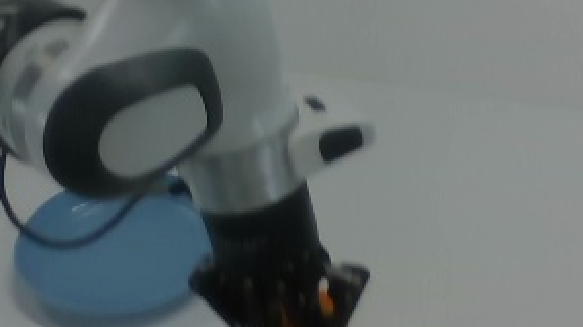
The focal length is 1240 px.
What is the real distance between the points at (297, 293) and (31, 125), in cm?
25.0
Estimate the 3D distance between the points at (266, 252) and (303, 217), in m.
0.03
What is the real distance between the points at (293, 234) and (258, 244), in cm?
2.4
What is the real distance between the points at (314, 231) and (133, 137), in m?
0.19
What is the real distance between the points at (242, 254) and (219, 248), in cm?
1.8
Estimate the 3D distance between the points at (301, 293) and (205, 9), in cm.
23.7
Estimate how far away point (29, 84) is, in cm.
71.7
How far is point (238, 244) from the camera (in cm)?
81.5
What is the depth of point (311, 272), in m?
0.84
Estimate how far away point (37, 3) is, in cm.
79.8
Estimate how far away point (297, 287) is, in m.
0.85
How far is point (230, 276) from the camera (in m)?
0.88
